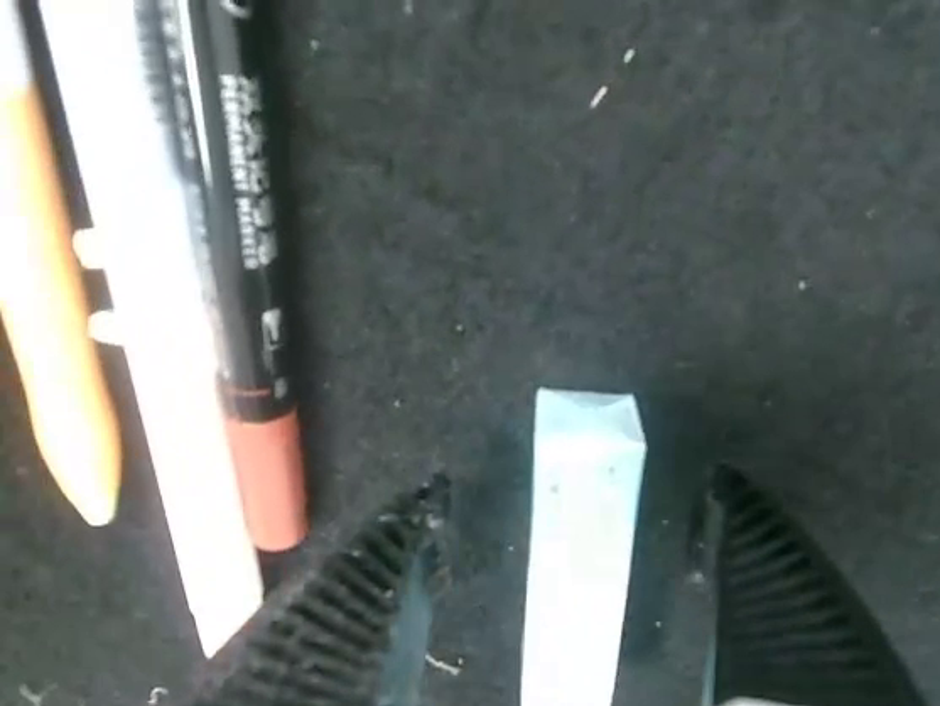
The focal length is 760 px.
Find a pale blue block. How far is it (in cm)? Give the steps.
Pixel: (583, 558)
Edge pixels: (528, 556), (631, 561)
Size in pixels = √((631 - 528)² + (561 - 556)²) = 103 px
Actual size ≈ 1.6 cm
Depth = focal length × actual size / size in pixels = 760 × 1.6 / 103 = 11.8 cm
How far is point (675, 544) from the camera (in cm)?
13.9
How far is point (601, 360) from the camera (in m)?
0.122
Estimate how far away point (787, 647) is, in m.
0.090
